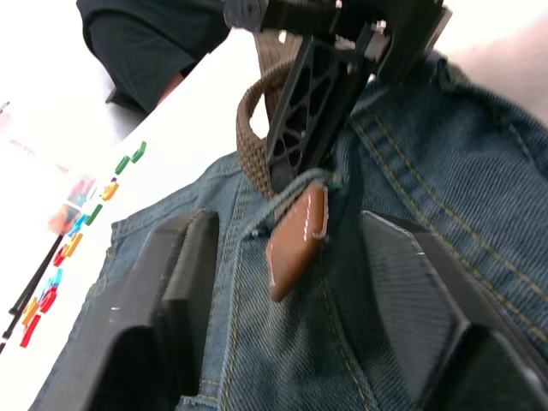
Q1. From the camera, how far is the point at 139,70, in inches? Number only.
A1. 31.8

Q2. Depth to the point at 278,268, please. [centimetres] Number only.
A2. 10.1

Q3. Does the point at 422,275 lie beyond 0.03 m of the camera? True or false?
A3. True

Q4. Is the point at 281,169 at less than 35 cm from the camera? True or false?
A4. True

